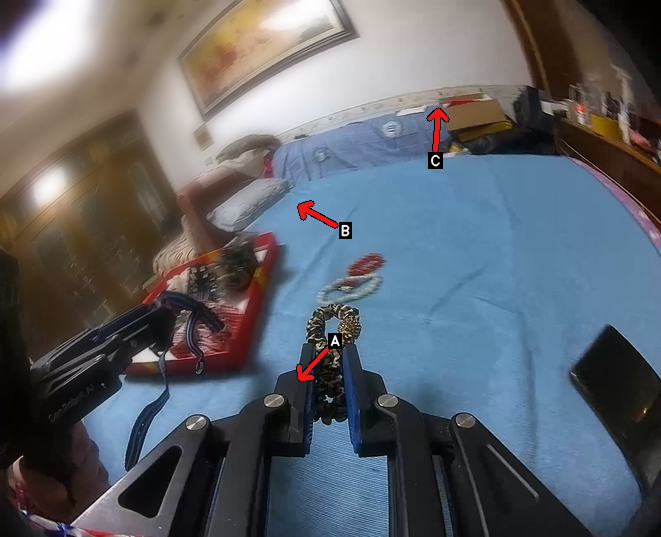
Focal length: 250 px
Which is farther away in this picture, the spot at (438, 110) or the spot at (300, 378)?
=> spot at (438, 110)
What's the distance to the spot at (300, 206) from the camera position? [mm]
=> 573
